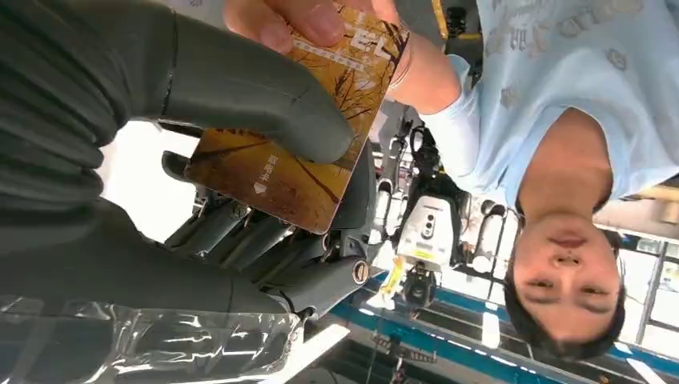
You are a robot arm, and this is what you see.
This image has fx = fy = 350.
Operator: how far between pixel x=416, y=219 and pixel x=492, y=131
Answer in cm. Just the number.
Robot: 121
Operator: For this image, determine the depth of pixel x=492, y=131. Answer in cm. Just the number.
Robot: 65
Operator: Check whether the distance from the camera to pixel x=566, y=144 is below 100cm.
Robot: Yes
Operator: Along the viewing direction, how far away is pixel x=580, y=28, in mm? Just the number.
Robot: 587
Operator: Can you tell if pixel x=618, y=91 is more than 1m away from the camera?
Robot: No
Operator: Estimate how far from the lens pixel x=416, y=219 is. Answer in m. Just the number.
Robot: 1.83
